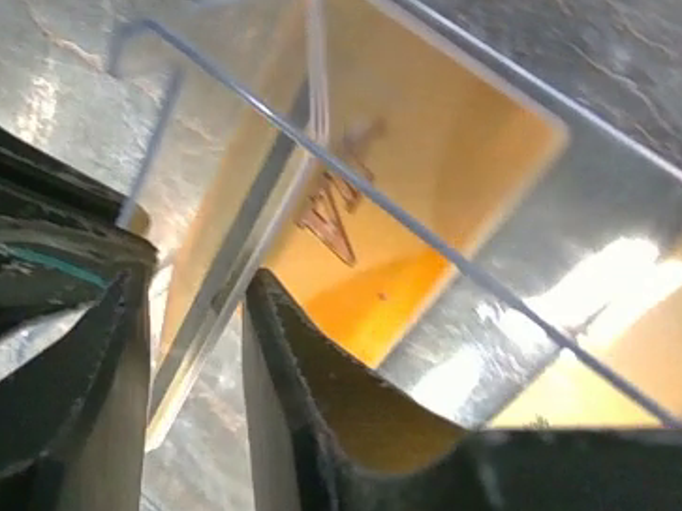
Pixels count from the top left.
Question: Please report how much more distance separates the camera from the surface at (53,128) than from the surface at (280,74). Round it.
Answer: That's about 2 inches.

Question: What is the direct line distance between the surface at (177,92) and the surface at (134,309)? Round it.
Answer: Around 3 inches, point to point.

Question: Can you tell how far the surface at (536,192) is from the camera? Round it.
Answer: About 6 inches.

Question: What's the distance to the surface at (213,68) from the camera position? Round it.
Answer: I'd estimate 7 inches.

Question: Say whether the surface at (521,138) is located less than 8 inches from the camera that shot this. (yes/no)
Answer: Yes

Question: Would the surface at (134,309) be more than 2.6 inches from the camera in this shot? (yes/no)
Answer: Yes

